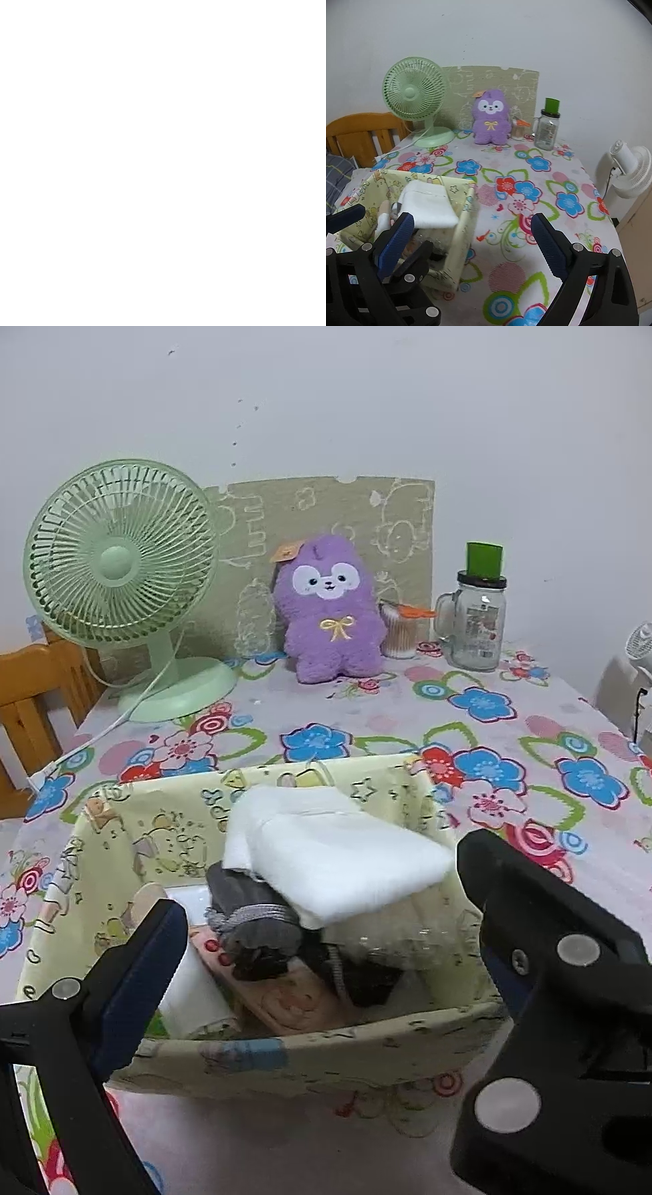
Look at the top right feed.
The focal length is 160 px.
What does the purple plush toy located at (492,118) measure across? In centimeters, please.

Roughly 13.3 centimeters.

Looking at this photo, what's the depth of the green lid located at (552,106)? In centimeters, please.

Estimated at 44.0 centimeters.

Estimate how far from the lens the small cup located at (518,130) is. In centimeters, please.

Somewhere near 56.7 centimeters.

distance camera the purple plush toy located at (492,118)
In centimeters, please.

I'd say 51.9 centimeters.

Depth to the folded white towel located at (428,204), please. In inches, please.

Its depth is about 7.4 inches.

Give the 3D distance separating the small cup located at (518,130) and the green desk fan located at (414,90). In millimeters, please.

Around 402 millimeters, point to point.

